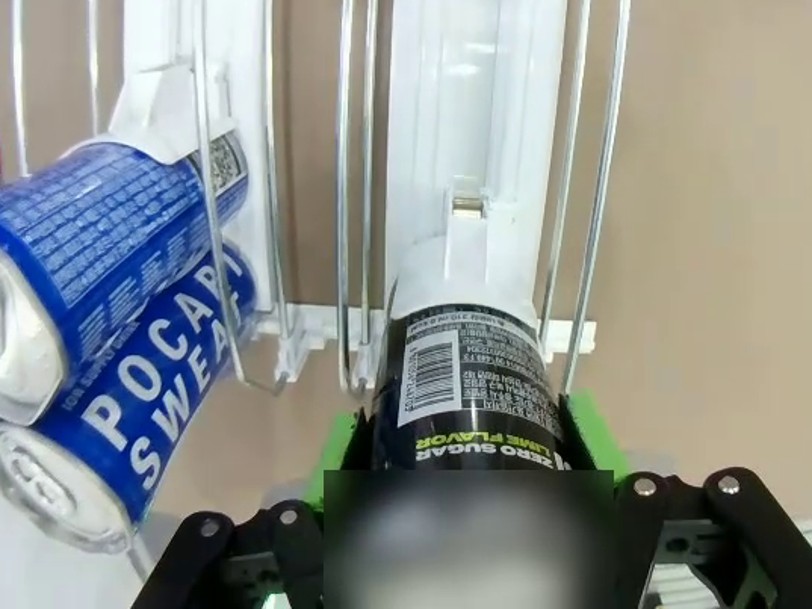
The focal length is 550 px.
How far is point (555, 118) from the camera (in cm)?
20.5
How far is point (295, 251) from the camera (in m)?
0.234
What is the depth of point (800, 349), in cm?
26.1
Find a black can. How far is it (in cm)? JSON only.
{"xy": [464, 401], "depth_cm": 11.9}
